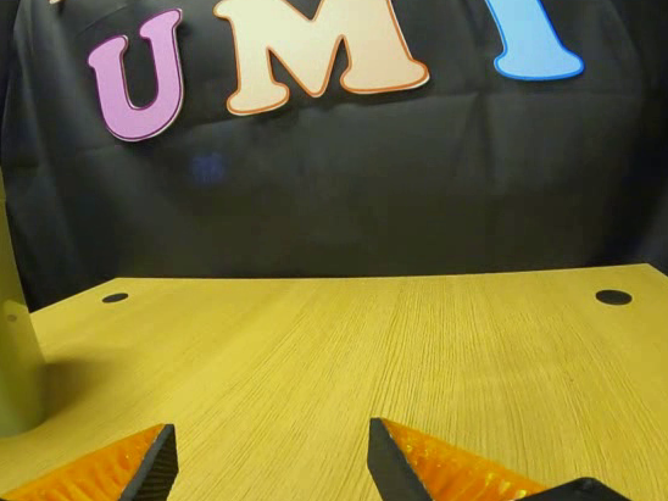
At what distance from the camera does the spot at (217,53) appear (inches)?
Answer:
25 inches.
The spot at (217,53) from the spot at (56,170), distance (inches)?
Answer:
22 inches.
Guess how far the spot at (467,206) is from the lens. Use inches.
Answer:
24 inches.
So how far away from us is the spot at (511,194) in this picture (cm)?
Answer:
58 centimetres.
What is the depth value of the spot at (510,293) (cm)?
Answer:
54 centimetres.
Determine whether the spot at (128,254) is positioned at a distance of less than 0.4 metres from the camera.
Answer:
No.
